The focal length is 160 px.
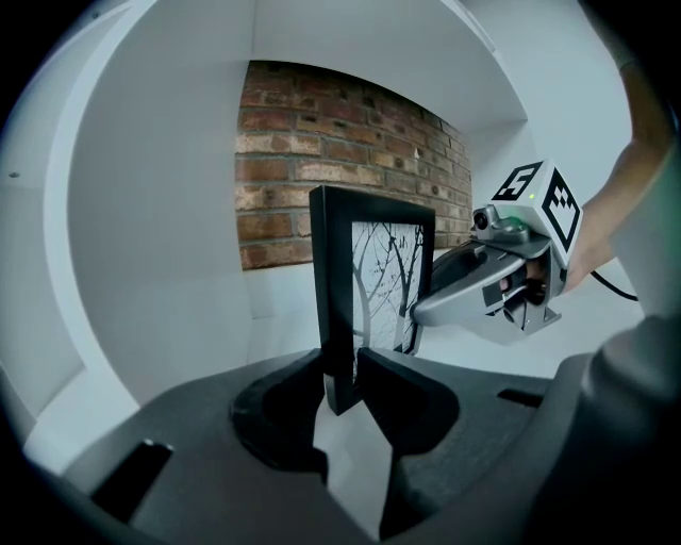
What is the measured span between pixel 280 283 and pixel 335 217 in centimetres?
20.3

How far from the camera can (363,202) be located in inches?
3.61

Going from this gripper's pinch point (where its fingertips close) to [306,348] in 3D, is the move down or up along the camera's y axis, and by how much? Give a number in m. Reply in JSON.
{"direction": "down", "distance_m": 0.044}

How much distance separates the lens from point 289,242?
1.088ft

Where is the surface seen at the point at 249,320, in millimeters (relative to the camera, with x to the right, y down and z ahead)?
(-141, 75, 220)

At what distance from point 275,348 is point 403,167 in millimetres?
541

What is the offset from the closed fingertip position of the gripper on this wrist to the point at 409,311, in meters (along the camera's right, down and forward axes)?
(0.050, -0.019, 0.021)

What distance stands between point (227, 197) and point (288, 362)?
0.195 m

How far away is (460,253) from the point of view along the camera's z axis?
0.153 meters

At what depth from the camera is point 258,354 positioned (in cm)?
17.0

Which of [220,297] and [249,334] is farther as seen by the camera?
[249,334]

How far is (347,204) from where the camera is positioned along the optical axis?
8.6 centimetres

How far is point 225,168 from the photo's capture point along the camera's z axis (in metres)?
0.142

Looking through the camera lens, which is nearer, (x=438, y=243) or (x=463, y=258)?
(x=463, y=258)

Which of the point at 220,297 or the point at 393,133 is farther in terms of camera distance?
the point at 393,133

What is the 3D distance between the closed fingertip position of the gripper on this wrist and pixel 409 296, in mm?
60

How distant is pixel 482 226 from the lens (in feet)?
0.440

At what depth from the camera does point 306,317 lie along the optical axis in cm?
26.0

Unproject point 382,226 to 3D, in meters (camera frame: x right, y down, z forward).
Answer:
(0.025, -0.028, 0.095)

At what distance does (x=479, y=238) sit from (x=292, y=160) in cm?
36.1

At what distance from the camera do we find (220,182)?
0.437 ft

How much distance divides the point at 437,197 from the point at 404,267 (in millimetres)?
554

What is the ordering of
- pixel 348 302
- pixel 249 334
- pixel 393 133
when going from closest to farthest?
1. pixel 348 302
2. pixel 249 334
3. pixel 393 133

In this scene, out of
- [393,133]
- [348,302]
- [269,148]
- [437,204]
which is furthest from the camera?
[437,204]

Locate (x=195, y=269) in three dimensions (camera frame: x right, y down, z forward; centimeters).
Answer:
(-10.2, -0.1, 8.9)

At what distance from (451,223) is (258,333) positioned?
72.2cm

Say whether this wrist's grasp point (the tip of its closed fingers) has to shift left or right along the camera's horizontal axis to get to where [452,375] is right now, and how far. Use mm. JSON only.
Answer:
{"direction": "right", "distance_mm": 37}
